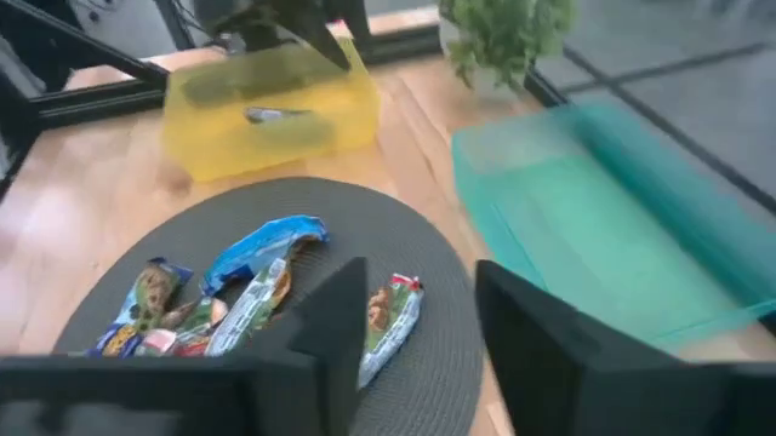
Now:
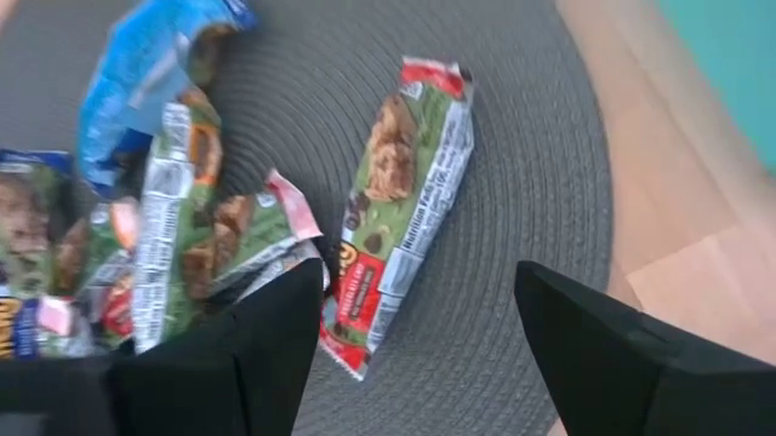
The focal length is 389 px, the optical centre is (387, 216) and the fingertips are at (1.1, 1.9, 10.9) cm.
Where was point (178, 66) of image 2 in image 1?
[287, 245]
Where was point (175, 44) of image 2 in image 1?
[291, 237]
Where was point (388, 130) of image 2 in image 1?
[378, 300]
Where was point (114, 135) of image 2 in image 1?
[237, 265]
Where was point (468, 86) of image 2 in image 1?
[420, 289]
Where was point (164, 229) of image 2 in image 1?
[249, 312]
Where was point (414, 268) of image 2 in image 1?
[374, 369]
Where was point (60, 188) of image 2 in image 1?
[176, 287]
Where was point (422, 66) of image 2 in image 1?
[401, 277]
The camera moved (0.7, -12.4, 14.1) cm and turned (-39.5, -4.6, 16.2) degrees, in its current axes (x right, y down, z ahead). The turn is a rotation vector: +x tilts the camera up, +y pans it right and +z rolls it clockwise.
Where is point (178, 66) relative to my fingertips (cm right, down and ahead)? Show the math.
Match in image 1: (287, 245)
Lens distortion: small
Corrected for the turn = (287, 245) rotated by (39.5, 4.6, -16.2) degrees = (276, -21)
Shift in x = 276 - 178 = 98 px
Pixels from centre = 276 - 387 = -111 px
Depth = (focal length × move right - pixels from centre × move ahead) / shift = (389 × 0.7 - (-111) × 14.1) / 98 = (272.3 - (-1565.1)) / 98 = 1837.4 / 98 = 18.7 cm
Right of the camera = (x - centre x) × depth / focal length = (178 - 387) × 18.7 / 389 = -10.0 cm
Down from the camera = (y - centre y) × depth / focal length = (66 - 216) × 18.7 / 389 = -7.2 cm
Offset = (right, down, depth) - fingertips = (-10.0, -7.2, 18.7) - (1.1, 1.9, 10.9) = (-11.1, -9.1, 7.8) cm
Would the fingertips close on that exact spot? no
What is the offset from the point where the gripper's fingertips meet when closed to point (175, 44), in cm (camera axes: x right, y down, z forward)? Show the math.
Match in image 1: (291, 237)
Lens distortion: small
Corrected for the turn = (291, 237) rotated by (39.5, 4.6, -16.2) degrees = (276, -33)
Shift in x = 276 - 175 = 101 px
Pixels from centre = 276 - 387 = -111 px
Depth = (focal length × move right - pixels from centre × move ahead) / shift = (389 × 0.7 - (-111) × 14.1) / 101 = (272.3 - (-1565.1)) / 101 = 1837.4 / 101 = 18.2 cm
Right of the camera ≈ -10.1 cm
Down from the camera ≈ -8.1 cm
Offset = (right, down, depth) - fingertips = (-10.1, -8.1, 18.2) - (1.1, 1.9, 10.9) = (-11.2, -10.0, 7.3) cm
Would the fingertips close on that exact spot? no
